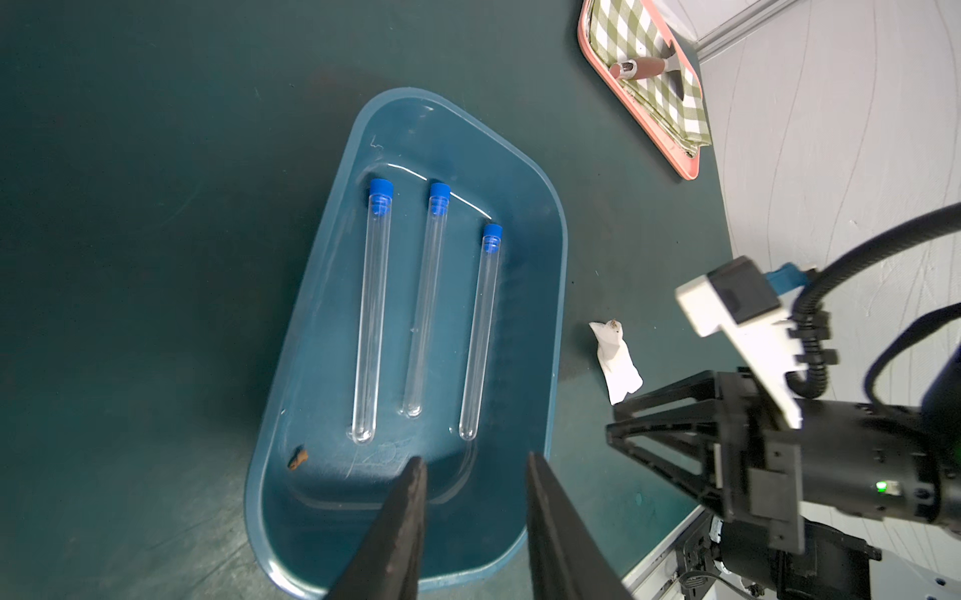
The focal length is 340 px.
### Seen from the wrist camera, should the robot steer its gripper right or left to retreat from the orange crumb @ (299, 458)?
right

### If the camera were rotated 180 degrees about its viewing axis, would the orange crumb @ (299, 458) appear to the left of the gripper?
no

